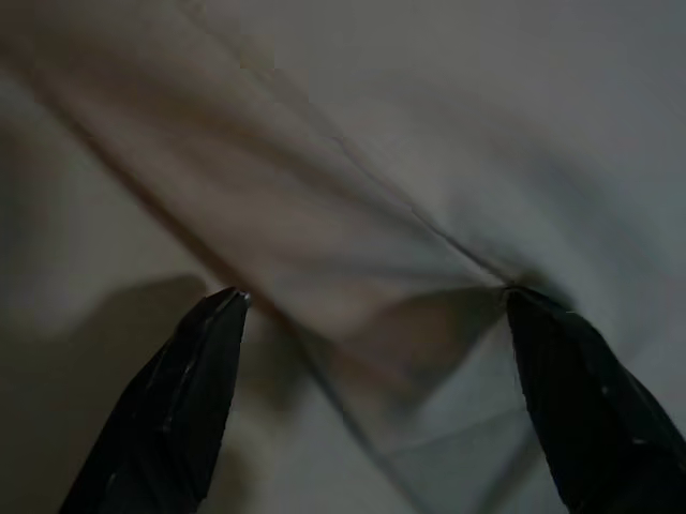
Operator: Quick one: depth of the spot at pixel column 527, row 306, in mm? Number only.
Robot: 92
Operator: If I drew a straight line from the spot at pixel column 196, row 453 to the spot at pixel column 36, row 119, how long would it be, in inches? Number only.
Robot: 3.4
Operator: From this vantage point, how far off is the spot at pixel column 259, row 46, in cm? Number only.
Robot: 8.8
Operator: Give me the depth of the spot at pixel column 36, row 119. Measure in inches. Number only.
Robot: 4.0
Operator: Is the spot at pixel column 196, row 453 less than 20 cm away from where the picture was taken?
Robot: yep
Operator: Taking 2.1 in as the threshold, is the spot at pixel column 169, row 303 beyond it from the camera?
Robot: yep
